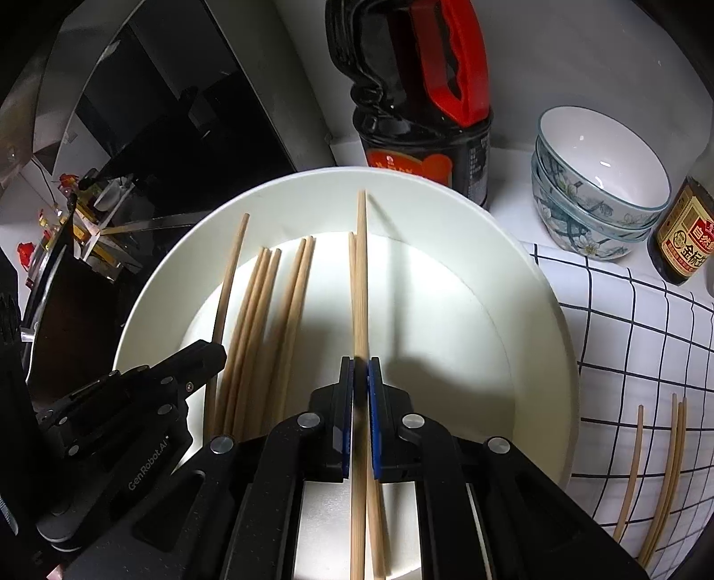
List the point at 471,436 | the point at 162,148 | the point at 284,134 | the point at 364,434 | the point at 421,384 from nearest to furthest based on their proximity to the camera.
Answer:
1. the point at 364,434
2. the point at 471,436
3. the point at 421,384
4. the point at 284,134
5. the point at 162,148

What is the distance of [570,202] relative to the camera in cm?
13.1

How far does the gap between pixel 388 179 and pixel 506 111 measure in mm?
156

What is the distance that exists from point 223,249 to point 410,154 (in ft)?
0.54

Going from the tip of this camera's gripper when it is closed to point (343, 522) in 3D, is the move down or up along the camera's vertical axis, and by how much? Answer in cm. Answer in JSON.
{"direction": "down", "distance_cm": 9.1}

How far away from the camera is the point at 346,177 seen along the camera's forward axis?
0.17 meters

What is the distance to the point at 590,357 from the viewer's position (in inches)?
5.53

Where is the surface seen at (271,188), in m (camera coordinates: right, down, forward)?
(-0.064, -0.085, 0.182)

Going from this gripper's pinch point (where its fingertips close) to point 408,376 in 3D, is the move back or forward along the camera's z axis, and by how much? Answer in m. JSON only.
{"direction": "forward", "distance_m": 0.026}

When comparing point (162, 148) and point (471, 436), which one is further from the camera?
point (162, 148)

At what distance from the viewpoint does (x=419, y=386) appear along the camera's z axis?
15.1cm

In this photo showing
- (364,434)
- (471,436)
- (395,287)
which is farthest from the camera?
(395,287)

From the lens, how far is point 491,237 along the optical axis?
0.12 m

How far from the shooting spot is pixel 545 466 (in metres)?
0.08

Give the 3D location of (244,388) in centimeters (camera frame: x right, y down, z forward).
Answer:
(-7.8, 5.7, 17.0)

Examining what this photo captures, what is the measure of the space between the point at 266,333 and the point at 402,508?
14.6 cm

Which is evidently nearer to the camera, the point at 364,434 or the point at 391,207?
the point at 364,434

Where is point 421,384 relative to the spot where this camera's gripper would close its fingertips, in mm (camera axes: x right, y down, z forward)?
(35, 10, 22)

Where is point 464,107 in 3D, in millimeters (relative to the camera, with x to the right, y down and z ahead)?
(60, -112, 119)

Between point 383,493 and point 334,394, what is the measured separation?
0.08m

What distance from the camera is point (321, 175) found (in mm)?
171

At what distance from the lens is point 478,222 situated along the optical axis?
0.13 metres

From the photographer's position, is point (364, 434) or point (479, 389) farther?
point (479, 389)

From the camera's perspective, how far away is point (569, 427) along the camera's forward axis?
72mm

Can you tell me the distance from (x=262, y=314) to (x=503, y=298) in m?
0.16

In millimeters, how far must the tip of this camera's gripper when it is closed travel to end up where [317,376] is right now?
48

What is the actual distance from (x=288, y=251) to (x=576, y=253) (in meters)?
0.24
